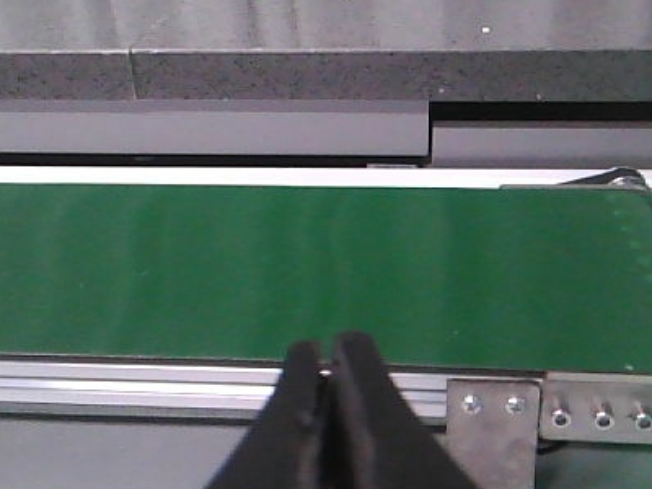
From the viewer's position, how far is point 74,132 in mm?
623

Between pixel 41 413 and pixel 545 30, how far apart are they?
0.440 meters

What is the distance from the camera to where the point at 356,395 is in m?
0.095

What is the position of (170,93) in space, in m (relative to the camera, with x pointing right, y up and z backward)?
(-0.115, 0.111, -0.587)

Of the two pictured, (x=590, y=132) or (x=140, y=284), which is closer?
(x=140, y=284)

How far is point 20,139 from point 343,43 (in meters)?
0.267

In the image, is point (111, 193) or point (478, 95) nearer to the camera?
point (111, 193)

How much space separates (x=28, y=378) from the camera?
31.6 centimetres

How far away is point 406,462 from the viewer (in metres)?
0.082

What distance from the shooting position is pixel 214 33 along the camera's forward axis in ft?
1.998

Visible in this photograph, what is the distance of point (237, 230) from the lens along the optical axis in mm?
391

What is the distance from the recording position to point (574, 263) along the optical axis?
358 mm

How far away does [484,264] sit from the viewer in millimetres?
359

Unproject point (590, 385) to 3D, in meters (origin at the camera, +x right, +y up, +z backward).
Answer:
(0.094, -0.049, -0.291)

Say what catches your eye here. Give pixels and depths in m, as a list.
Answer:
- green conveyor belt [215, 266]: 0.364 m

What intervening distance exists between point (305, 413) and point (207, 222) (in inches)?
12.40

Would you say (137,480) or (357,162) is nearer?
(137,480)

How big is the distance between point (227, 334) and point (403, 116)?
317 millimetres
